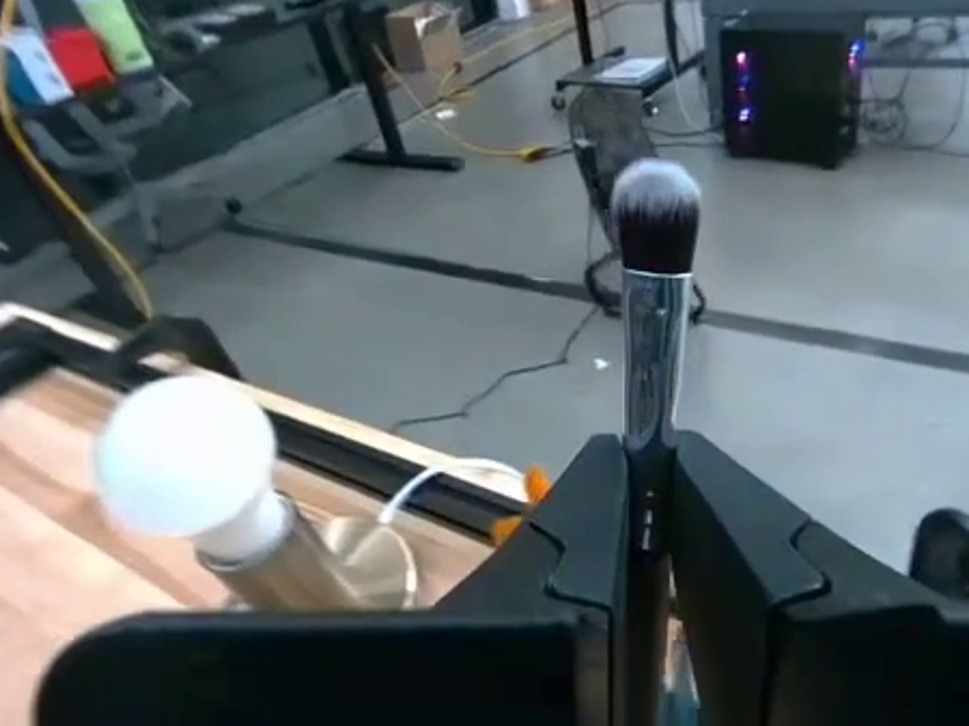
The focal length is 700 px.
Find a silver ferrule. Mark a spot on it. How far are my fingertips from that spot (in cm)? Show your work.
Where the fingertips would meet: at (654, 456), depth ≈ 10.9 cm
Silver ferrule: at (655, 296), depth ≈ 9.4 cm
Forward = object depth − fingertip depth = 9.4 − 10.9 = -1.5 cm
Right of the fingertips ≈ -0.1 cm
Down from the fingertips ≈ -2.4 cm
Total distance = √(forward² + right² + down²) = √((-1.5)² + (-0.1)² + (-2.4)²) = 2.8 cm
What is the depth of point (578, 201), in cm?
258.7
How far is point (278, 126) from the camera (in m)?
3.63
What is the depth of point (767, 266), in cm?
207.7
